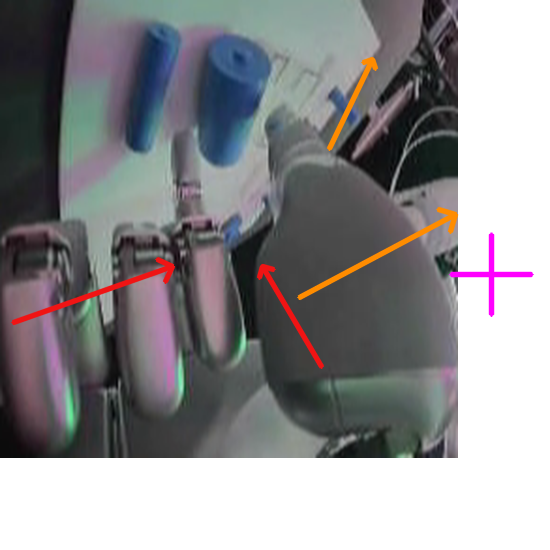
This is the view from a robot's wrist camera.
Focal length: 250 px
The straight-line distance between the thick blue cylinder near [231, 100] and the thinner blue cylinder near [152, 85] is 40 mm.
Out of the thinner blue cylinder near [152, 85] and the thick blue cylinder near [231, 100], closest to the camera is the thinner blue cylinder.
